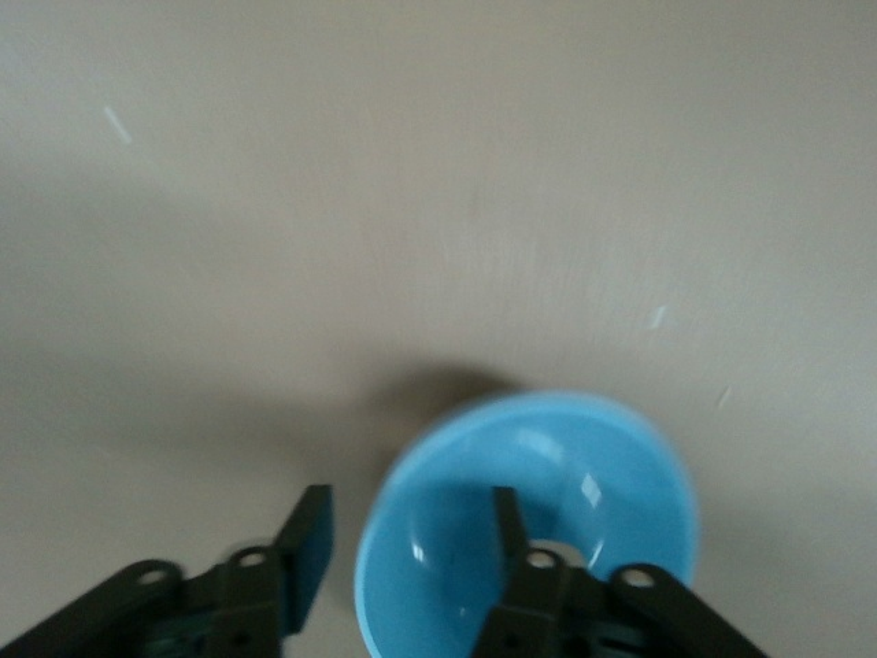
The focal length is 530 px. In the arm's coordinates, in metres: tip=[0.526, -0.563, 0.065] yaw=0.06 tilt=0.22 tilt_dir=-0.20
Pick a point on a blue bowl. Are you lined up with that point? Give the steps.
Blue bowl: pixel (600, 483)
Where the gripper would land: (400, 503)
Gap right in the picture ~ 0.076 m
Gap up in the picture ~ -0.001 m
Picture right, in the arm's axes = (cos(yaw), sin(yaw)) = (cos(0.06), sin(0.06)) = (0.998, 0.060)
Picture up, in the arm's axes = (-sin(yaw), cos(yaw)) = (-0.060, 0.998)
Move = gap right * picture right + gap up * picture up = 0.076 * (0.998, 0.060) + (-0.001) * (-0.060, 0.998) = (0.076, 0.004) m
New position = tip + move = (0.526, -0.563) + (0.076, 0.004) = (0.602, -0.559) m
Distance to move = sqrt(0.076**2 + 0.004**2) = 0.076 m
Lined up (within 0.02 m)? 0.076 >= 0.02, so no
